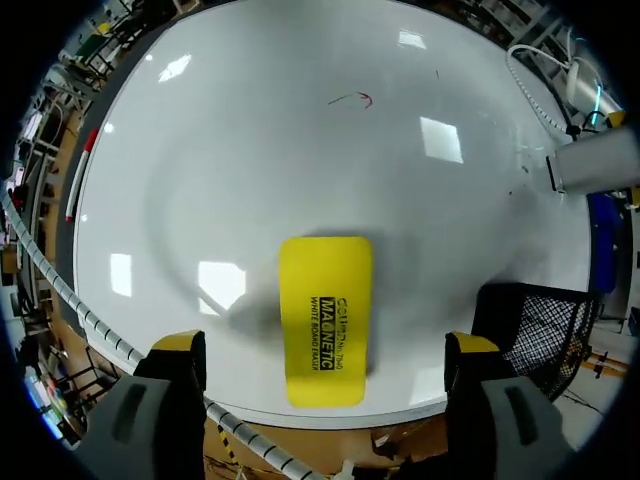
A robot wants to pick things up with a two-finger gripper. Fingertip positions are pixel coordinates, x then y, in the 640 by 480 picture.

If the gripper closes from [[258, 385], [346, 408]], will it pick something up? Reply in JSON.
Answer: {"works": false, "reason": "slips"}

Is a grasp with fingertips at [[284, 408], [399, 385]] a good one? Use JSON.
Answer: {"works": false, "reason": "slips"}

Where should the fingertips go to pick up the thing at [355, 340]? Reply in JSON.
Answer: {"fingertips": [[271, 323], [379, 321]]}

